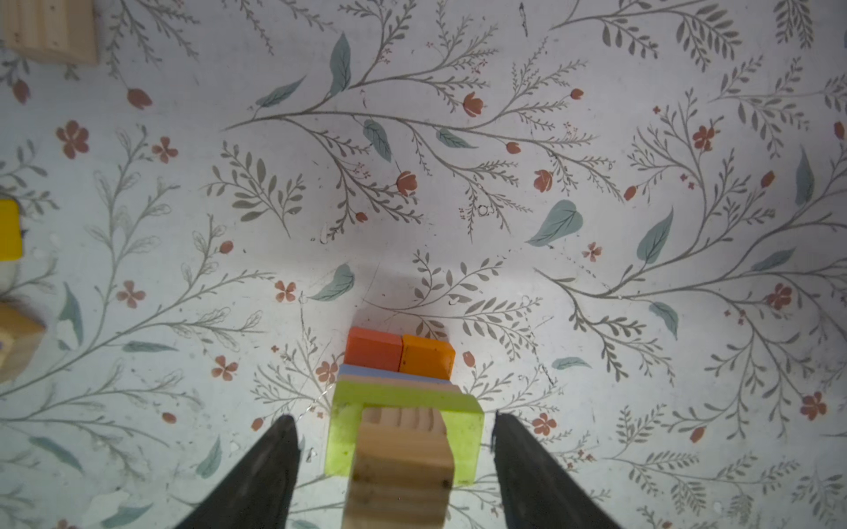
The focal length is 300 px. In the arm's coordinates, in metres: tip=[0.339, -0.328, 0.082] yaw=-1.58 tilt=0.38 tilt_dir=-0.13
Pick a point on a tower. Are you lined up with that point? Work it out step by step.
Tower: pixel (399, 380)
Spot straight below the gripper: (396, 433)
Error right in the picture ≈ 0.003 m
Error up in the picture ≈ -0.005 m, ignoring height (the point only appears above the landing spot because of the viewpoint)
Picture right, in the arm's axes = (cos(yaw), sin(yaw)) = (cos(-1.58), sin(-1.58)) = (-0.009, -1.000)
Picture up, in the arm's axes = (-sin(yaw), cos(yaw)) = (1.000, -0.009)
Move = error right · picture right + error up · picture up = 0.003 · (-0.009, -1.000) + (-0.005) · (1.000, -0.009) = (-0.005, -0.003) m
New position = tip + move = (0.339, -0.328) + (-0.005, -0.003) = (0.334, -0.331) m
Distance to move = √((-0.005)² + (-0.003)²) = 0.006 m
Lined up (within 0.02 m)? 0.006 < 0.02, so yes
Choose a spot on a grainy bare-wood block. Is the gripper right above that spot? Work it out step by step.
Grainy bare-wood block: pixel (399, 462)
Spot straight below the gripper: (396, 433)
Error right in the picture ≈ 0.000 m
Error up in the picture ≈ -0.001 m
Picture right, in the arm's axes = (cos(yaw), sin(yaw)) = (cos(-1.58), sin(-1.58)) = (-0.009, -1.000)
Picture up, in the arm's axes = (-sin(yaw), cos(yaw)) = (1.000, -0.009)
Move = error right · picture right + error up · picture up = 0.000 · (-0.009, -1.000) + (-0.001) · (1.000, -0.009) = (-0.001, 0.000) m
New position = tip + move = (0.339, -0.328) + (-0.001, 0.000) = (0.338, -0.328) m
Distance to move = √((-0.001)² + 0.000²) = 0.001 m
Lined up (within 0.02 m)? 0.001 < 0.02, so yes
